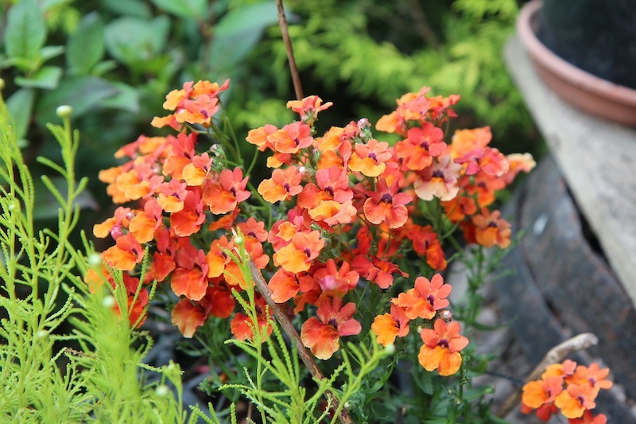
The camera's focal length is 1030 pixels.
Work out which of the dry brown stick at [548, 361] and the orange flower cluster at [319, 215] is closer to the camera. orange flower cluster
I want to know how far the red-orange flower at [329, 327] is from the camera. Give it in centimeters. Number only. 38.4
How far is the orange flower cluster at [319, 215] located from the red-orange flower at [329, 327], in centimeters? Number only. 4.3
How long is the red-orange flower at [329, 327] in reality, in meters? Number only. 0.023
